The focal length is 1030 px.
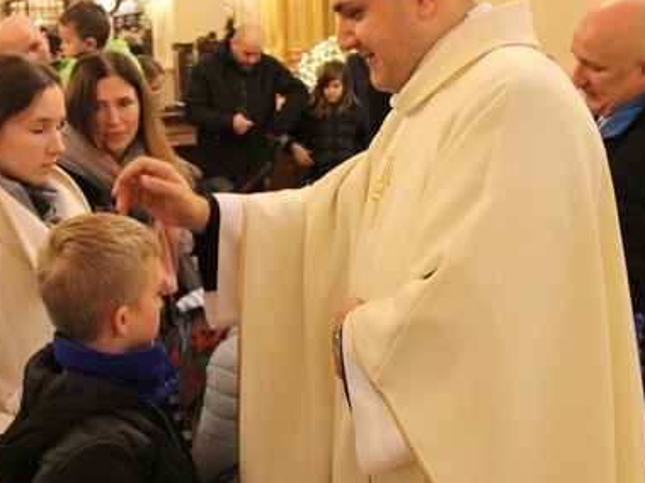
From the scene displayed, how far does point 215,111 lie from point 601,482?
423 centimetres

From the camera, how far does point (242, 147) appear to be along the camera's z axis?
18.8 feet

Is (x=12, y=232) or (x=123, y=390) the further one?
(x=12, y=232)

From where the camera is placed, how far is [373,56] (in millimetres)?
1880

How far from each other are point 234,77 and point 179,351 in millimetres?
3547

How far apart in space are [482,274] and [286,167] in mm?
4833

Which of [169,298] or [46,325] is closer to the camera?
[46,325]

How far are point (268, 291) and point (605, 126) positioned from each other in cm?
129

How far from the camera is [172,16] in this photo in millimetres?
16205

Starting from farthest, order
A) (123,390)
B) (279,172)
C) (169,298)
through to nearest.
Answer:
(279,172) → (169,298) → (123,390)

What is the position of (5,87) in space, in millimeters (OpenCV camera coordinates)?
(-612, -300, 1943)

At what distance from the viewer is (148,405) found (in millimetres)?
1622

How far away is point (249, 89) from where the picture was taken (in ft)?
18.9

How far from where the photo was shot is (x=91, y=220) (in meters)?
1.63

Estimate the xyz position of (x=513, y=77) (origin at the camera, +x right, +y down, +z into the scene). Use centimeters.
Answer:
(30, -26, 169)

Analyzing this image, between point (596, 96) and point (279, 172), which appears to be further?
point (279, 172)

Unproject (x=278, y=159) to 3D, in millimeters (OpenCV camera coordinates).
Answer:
(-277, -509, 6358)

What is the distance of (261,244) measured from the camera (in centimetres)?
202

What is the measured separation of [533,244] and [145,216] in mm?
1244

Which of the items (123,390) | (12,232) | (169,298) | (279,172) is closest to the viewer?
(123,390)

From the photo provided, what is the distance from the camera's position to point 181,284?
2682mm

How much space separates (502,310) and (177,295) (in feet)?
4.13

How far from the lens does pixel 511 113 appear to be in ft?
5.44
